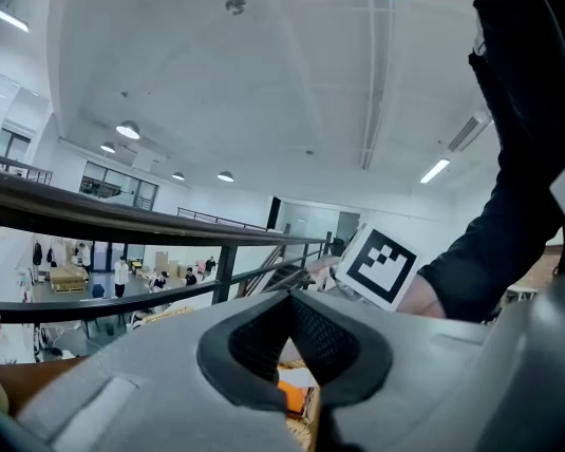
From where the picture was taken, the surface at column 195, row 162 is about 6.82 meters away.
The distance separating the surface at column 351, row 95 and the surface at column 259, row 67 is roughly 1.77 meters.
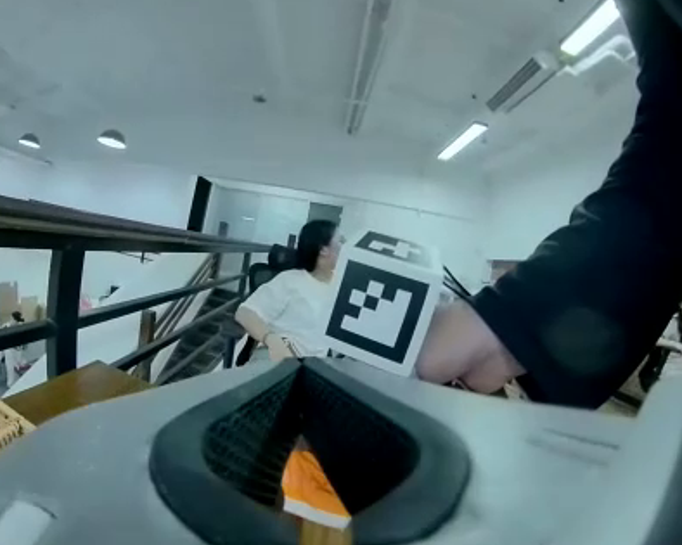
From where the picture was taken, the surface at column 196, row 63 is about 2.87 meters away.
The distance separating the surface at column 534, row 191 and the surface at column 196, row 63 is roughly 5.96 meters.
